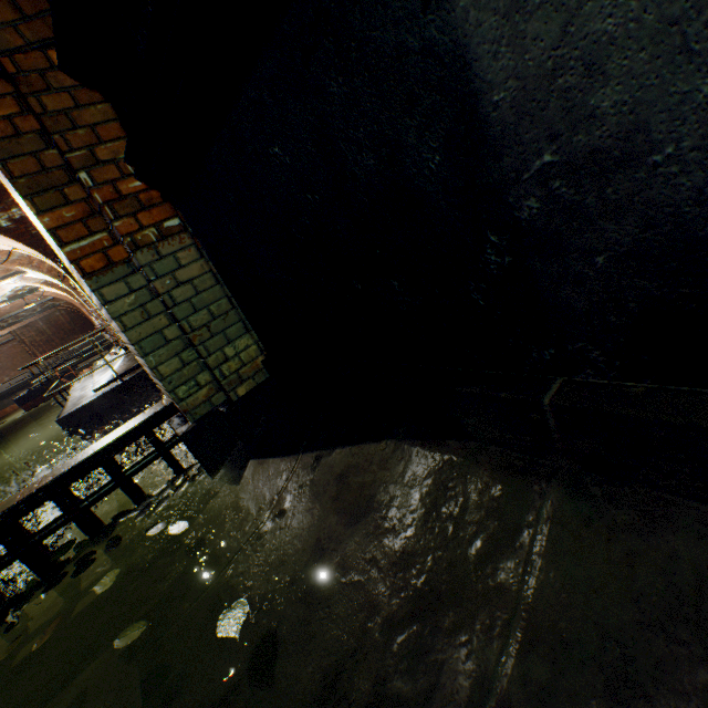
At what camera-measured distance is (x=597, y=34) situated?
1.88 feet

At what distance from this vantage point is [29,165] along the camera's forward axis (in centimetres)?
192

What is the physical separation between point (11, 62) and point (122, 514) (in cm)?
264

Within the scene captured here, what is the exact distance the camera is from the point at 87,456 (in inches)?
90.1

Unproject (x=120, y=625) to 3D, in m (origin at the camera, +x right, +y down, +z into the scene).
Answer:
(-1.27, 1.47, 1.92)

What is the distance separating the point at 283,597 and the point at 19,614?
6.94 ft

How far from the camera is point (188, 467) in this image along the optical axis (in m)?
2.65

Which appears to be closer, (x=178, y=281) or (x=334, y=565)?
(x=334, y=565)

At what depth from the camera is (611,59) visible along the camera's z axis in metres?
0.58

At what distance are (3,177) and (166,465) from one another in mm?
2299

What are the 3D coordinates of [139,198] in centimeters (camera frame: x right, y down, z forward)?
(-126, -92, 209)

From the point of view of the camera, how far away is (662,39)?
529 mm

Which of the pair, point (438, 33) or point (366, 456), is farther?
point (366, 456)

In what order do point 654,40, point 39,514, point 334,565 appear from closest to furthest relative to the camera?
point 654,40
point 334,565
point 39,514

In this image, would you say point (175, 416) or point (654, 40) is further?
point (175, 416)

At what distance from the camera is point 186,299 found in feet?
7.40

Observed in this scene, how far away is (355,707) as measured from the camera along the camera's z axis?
0.99 meters

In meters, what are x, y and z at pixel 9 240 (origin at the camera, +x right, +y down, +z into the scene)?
(-8.45, -2.78, 8.68)

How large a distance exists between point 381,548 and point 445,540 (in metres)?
0.27

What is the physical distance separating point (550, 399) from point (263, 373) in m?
2.02

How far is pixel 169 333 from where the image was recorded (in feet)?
7.70

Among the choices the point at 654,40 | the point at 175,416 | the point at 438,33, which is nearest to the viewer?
the point at 654,40

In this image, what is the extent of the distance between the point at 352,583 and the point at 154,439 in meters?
1.90
